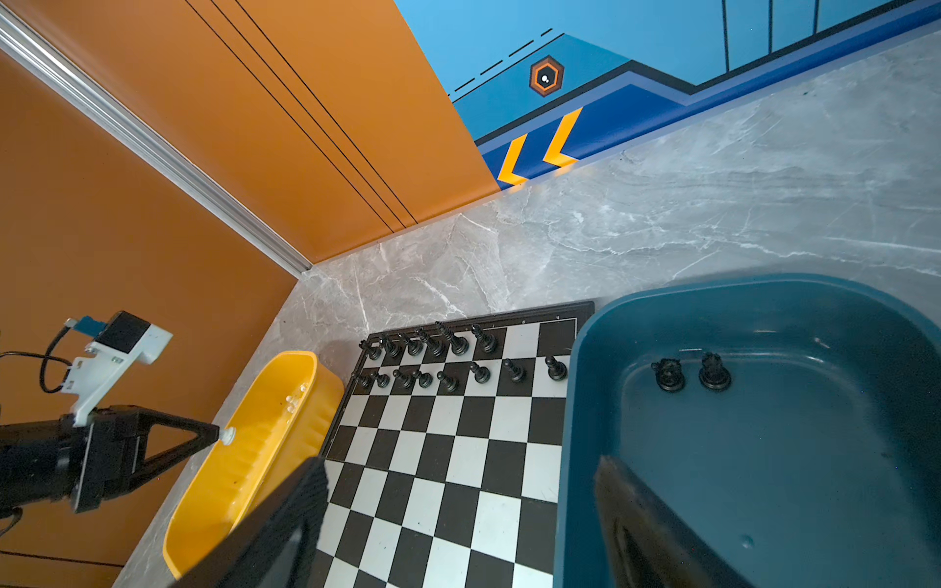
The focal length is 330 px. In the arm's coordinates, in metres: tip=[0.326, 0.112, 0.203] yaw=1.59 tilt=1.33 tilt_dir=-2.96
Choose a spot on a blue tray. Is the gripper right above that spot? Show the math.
Blue tray: pixel (814, 458)
Going straight down, the gripper lands at: (621, 568)
Gap right in the image ≈ 0.120 m
Gap up in the image ≈ 0.036 m
Image right, in the arm's axes = (cos(yaw), sin(yaw)) = (cos(1.59), sin(1.59)) = (-0.019, 1.000)
Image up, in the arm's axes = (-sin(yaw), cos(yaw)) = (-1.000, -0.019)
Move = gap right × image right + gap up × image up = 0.120 × (-0.019, 1.000) + 0.036 × (-1.000, -0.019) = (-0.038, 0.119) m
Goal = tip + move = (0.326, 0.112) + (-0.038, 0.119) = (0.288, 0.231) m
Length of the move = √((-0.038)² + 0.119²) = 0.125 m
Lined up (within 0.02 m)? 0.125 ≥ 0.02, so no
